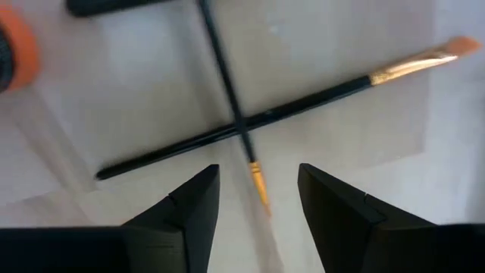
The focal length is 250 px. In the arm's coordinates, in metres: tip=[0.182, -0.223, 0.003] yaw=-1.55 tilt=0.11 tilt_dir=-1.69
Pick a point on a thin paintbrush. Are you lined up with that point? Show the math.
Thin paintbrush: at (462, 45)
Going straight down, the gripper lands at: (260, 165)
Error right in the picture ≈ 0.088 m
Error up in the picture ≈ 0.054 m
Picture right, in the arm's axes = (cos(yaw), sin(yaw)) = (cos(-1.55), sin(-1.55)) = (0.021, -1.000)
Picture up, in the arm's axes = (-sin(yaw), cos(yaw)) = (1.000, 0.021)
Move = error right * picture right + error up * picture up = 0.088 * (0.021, -1.000) + 0.054 * (1.000, 0.021) = (0.056, -0.087) m
Target = tip + move = (0.182, -0.223) + (0.056, -0.087) = (0.238, -0.310) m
Distance to move = sqrt(0.056^2 + (-0.087)^2) = 0.103 m
Lined up (within 0.02 m)? 0.103 >= 0.02, so no
